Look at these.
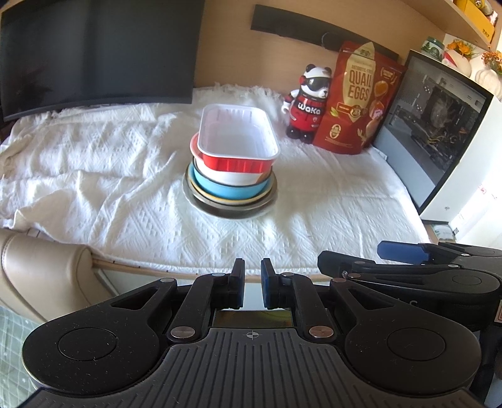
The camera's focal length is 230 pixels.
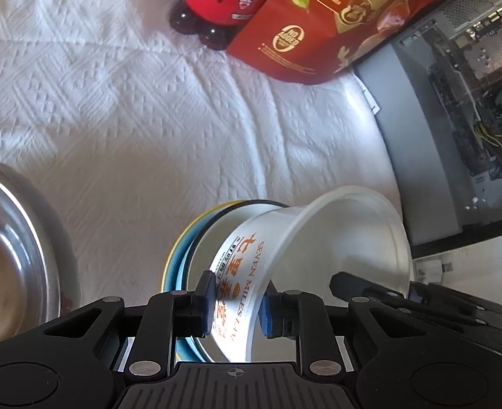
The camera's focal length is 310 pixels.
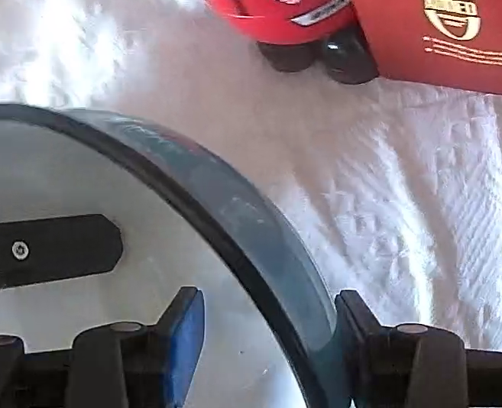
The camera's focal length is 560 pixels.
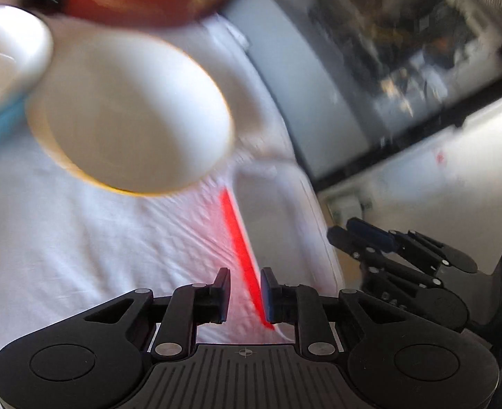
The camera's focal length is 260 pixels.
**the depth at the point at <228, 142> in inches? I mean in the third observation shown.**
13.7 inches

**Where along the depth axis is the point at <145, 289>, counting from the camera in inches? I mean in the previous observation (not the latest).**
6.6 inches

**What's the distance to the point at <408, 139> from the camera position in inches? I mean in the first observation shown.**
23.3 inches

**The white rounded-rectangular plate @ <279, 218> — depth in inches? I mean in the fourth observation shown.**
12.1 inches

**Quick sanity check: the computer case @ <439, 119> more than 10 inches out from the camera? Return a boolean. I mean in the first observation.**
true

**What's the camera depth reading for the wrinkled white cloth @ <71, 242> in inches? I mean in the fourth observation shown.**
6.2 inches

